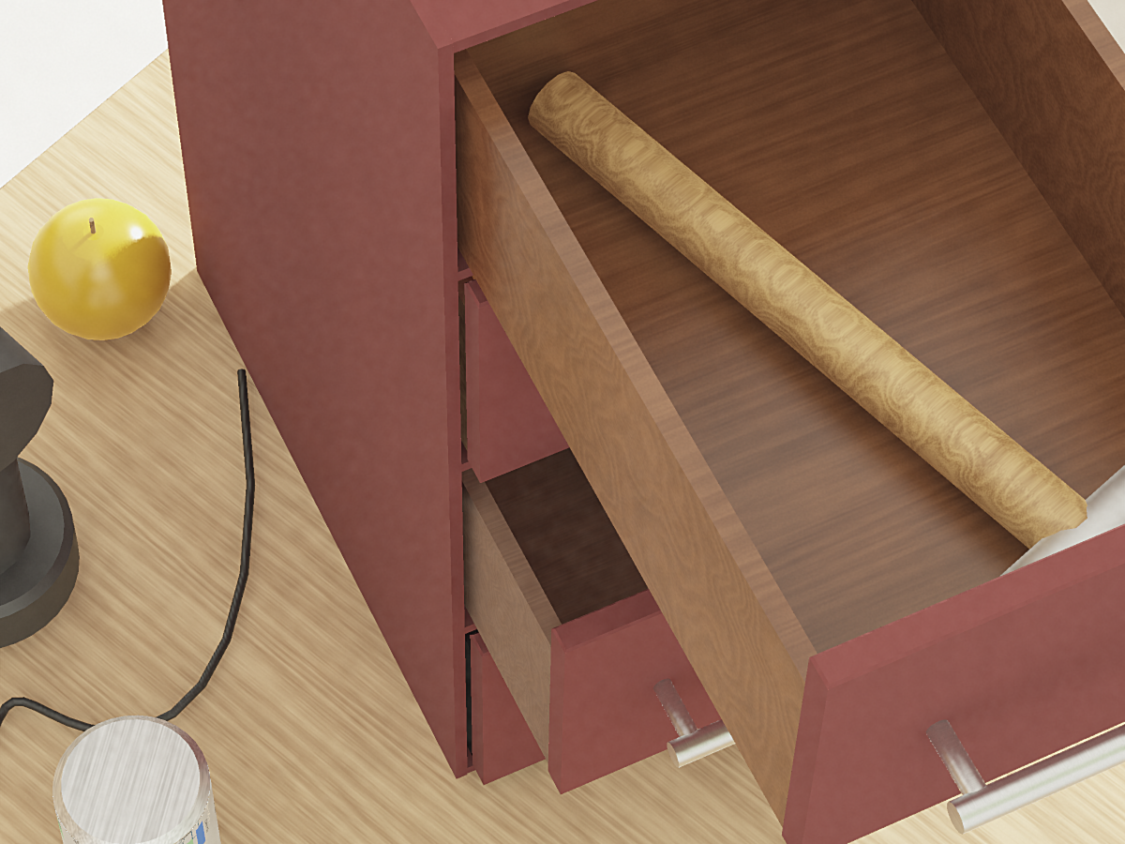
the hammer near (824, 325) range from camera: 1.2 meters
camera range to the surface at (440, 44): 1.2 meters
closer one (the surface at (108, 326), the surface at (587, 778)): the surface at (587, 778)
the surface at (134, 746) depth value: 1.5 meters
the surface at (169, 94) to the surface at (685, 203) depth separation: 0.6 meters
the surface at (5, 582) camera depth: 1.6 meters
